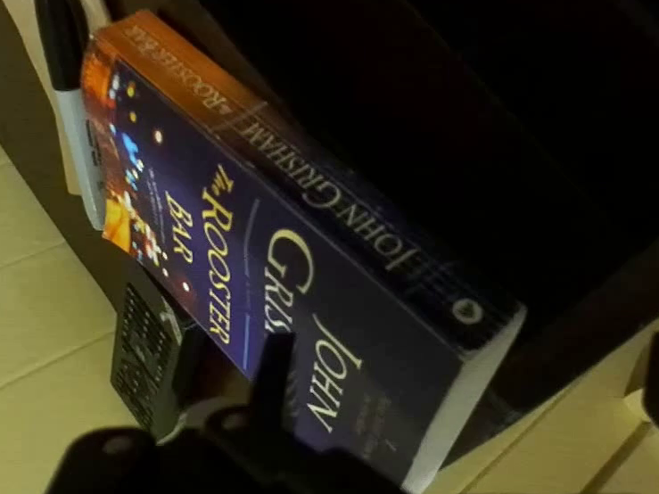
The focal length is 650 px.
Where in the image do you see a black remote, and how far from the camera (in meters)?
(144, 347), 0.360 meters

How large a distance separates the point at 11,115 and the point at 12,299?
0.417 feet

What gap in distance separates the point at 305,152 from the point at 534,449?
417mm

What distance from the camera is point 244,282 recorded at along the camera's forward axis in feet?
0.762

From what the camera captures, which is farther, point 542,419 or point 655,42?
point 542,419

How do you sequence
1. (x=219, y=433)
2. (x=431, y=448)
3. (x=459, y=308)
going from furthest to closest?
(x=431, y=448)
(x=459, y=308)
(x=219, y=433)

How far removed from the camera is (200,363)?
0.355 meters

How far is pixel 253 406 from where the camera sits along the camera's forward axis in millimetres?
120

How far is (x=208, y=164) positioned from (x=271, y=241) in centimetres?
3.6

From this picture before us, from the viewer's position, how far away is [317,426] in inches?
9.36

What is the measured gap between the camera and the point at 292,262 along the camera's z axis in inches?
7.93

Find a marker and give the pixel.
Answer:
(73, 107)

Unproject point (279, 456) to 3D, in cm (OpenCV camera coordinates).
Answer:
(-0.8, 3.2, 9.9)

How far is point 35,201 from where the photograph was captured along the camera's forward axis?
51.0 cm

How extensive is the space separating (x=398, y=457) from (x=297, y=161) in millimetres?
98

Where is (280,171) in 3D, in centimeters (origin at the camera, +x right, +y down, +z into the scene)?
(-1.5, -2.3, 20.6)

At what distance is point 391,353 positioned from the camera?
0.595 feet

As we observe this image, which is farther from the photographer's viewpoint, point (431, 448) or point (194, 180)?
point (194, 180)

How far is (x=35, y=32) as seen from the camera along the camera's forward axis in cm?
34.8
